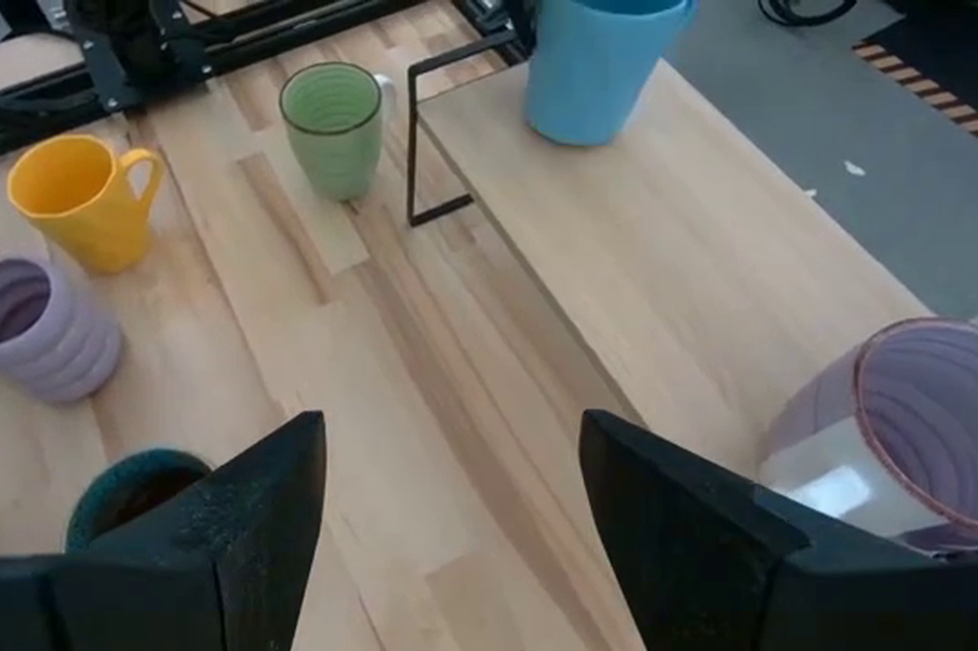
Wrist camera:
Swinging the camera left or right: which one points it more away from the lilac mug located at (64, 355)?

Right

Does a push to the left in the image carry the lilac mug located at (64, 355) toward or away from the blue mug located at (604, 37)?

Away from

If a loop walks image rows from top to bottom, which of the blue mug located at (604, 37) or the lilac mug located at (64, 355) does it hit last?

The lilac mug

